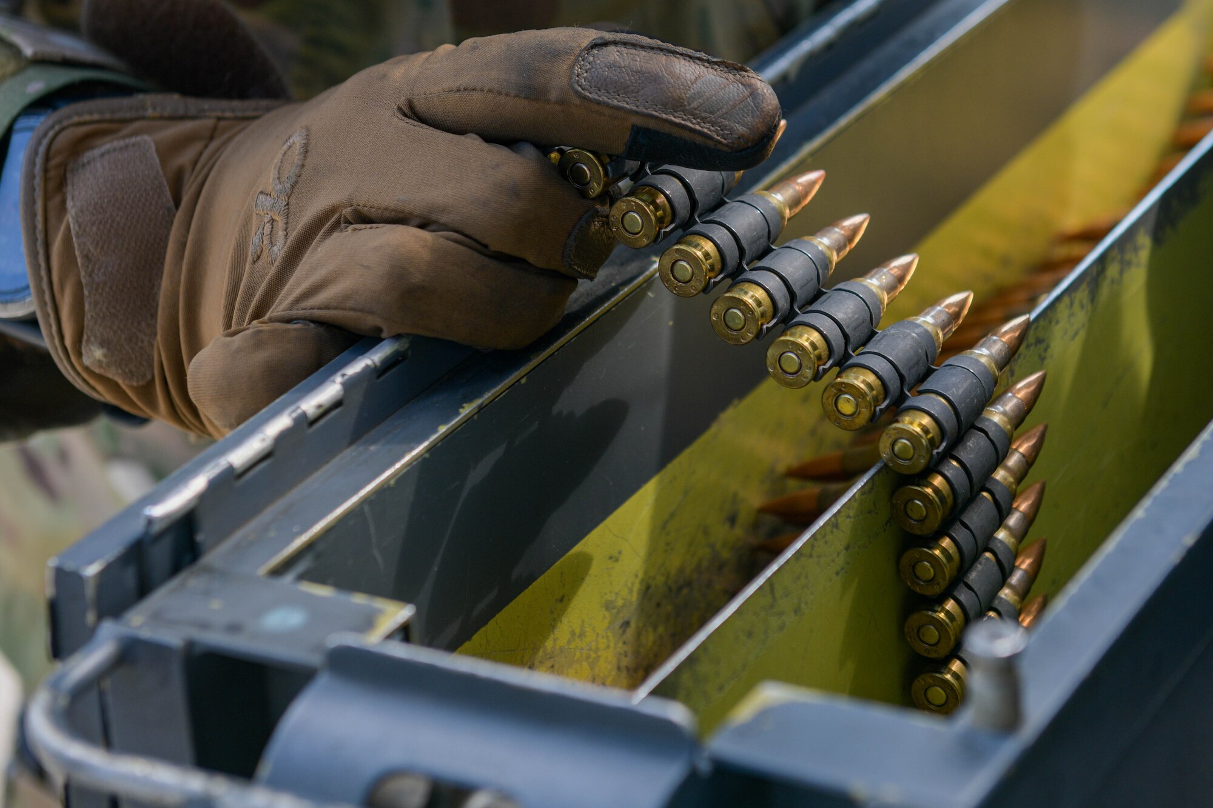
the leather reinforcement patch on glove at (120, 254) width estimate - 2.7 cm
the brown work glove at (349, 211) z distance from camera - 47.2 cm
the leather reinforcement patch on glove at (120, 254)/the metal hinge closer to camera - The metal hinge
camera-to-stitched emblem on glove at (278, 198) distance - 49.8 cm
